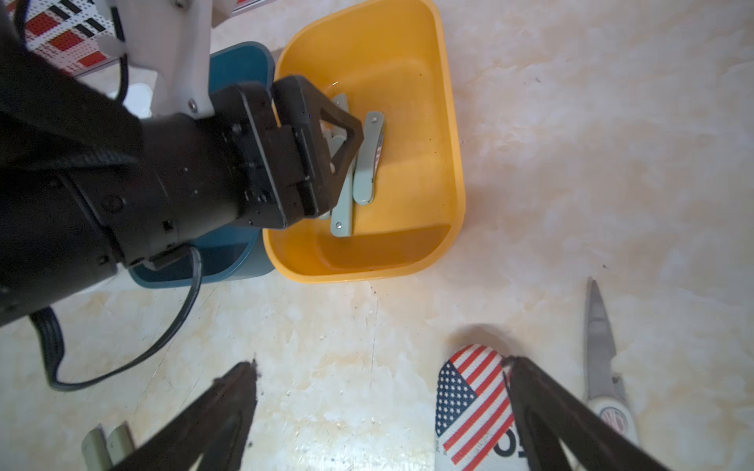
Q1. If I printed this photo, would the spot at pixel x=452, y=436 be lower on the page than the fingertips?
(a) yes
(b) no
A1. a

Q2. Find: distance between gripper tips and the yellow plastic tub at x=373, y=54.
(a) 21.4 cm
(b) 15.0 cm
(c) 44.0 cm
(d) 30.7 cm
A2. d

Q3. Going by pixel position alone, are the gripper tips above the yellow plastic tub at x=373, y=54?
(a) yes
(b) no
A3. b

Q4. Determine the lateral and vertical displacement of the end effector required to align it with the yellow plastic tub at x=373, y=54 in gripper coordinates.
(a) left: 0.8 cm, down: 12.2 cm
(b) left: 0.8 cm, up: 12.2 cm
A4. b

